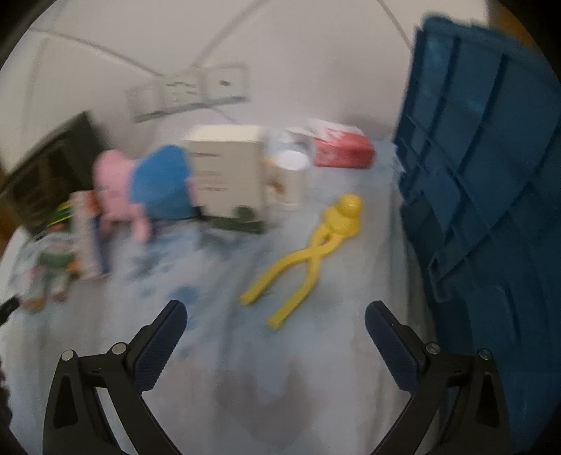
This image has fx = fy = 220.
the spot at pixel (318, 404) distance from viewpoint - 168 millimeters
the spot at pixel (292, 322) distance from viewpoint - 221 millimeters
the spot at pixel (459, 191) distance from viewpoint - 126 millimeters
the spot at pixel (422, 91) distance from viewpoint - 147 millimeters
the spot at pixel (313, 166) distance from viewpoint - 378 millimeters
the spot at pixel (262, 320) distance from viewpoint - 223 millimeters
